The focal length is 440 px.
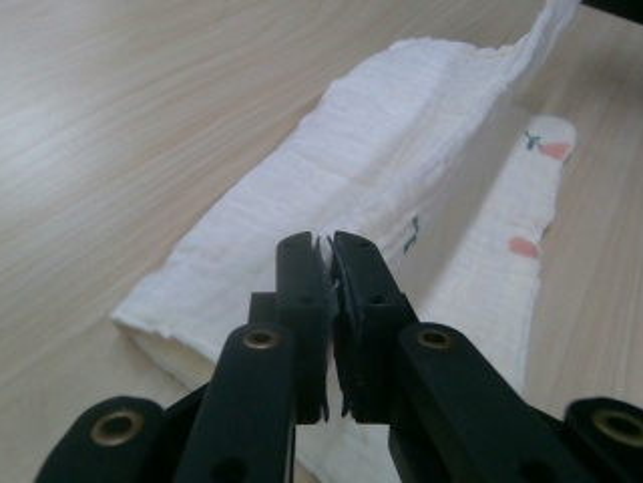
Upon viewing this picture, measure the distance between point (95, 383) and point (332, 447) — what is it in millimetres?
87

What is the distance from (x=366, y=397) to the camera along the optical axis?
0.079 meters

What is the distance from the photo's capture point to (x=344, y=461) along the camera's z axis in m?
0.143

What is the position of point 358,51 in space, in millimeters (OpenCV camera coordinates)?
(27, -143, 332)

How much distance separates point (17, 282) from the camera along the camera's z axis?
0.548 feet

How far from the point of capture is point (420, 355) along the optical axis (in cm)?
6.9

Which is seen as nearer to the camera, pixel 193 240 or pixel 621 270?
pixel 193 240

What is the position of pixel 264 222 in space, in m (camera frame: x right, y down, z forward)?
(-0.026, -0.009, 0.197)

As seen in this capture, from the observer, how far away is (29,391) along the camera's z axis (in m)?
0.143

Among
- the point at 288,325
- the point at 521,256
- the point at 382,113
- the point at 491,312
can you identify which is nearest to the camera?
the point at 288,325

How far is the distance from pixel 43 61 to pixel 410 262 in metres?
0.255

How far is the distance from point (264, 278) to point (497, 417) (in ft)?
0.420

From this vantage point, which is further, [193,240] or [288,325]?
[193,240]

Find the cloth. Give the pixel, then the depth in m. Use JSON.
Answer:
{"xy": [378, 151], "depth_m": 0.242}

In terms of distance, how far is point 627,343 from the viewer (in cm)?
20.4

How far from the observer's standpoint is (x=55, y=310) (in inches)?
6.41

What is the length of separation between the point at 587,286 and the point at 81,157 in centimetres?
26.0

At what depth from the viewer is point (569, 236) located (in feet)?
0.792
